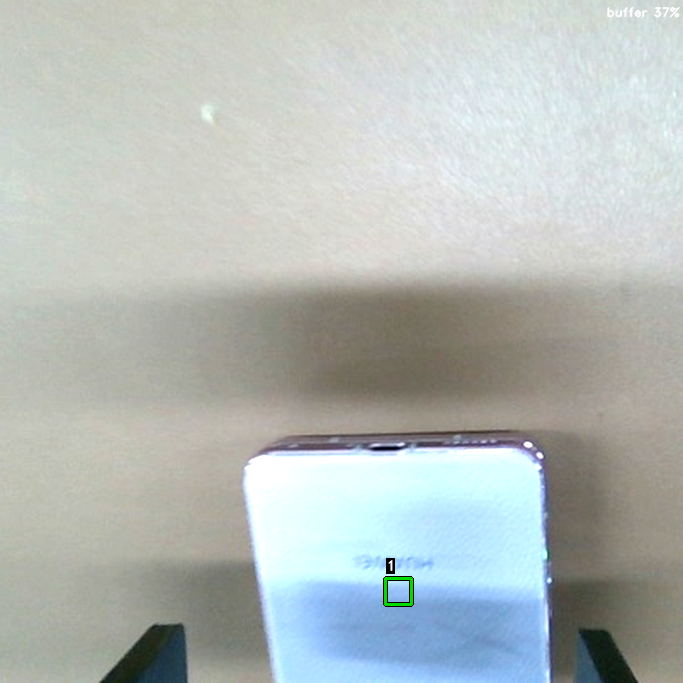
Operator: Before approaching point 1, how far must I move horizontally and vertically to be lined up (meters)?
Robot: right by 0.004 m, up by 0.011 m
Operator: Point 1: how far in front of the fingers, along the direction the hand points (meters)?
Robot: 0.005 m
